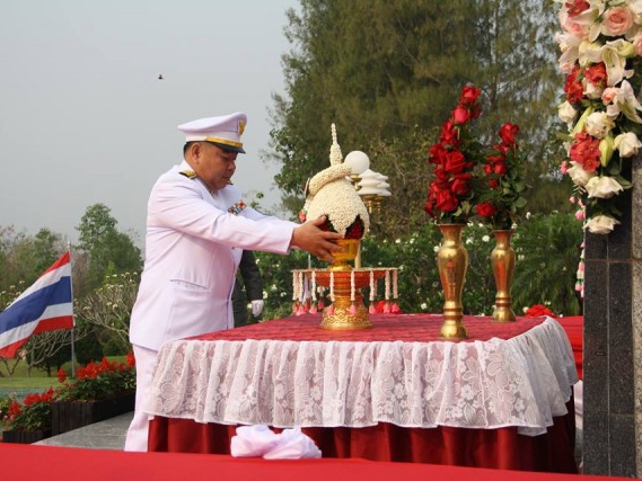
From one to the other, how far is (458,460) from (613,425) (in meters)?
0.65

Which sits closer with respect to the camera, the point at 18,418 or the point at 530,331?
the point at 530,331

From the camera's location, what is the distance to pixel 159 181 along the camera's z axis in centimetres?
443

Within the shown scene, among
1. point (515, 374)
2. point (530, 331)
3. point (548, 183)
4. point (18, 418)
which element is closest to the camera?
point (515, 374)

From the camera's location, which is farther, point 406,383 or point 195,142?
point 195,142

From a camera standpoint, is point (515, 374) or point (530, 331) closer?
point (515, 374)

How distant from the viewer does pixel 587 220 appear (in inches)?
150

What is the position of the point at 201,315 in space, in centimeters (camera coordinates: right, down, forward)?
(-57, 36, 442)

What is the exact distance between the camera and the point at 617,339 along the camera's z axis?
12.2 feet

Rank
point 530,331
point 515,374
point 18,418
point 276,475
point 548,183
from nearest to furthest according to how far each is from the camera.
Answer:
point 276,475 < point 515,374 < point 530,331 < point 18,418 < point 548,183

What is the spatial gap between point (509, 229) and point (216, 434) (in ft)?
6.93

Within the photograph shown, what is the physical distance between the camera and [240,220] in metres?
4.23

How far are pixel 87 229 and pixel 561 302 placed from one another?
2525cm

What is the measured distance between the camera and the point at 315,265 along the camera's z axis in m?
13.0

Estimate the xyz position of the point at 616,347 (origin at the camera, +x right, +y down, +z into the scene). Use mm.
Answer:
(1182, 429, 3707)

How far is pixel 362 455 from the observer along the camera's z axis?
3658 mm

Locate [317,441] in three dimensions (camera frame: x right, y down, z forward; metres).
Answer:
(-0.01, 0.81, 3.73)

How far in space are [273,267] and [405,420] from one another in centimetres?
876

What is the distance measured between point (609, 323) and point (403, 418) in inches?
36.3

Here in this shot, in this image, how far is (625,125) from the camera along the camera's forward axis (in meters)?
3.63

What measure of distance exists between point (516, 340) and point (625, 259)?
0.54m

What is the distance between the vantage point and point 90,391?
821 centimetres

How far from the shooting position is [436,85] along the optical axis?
2812cm
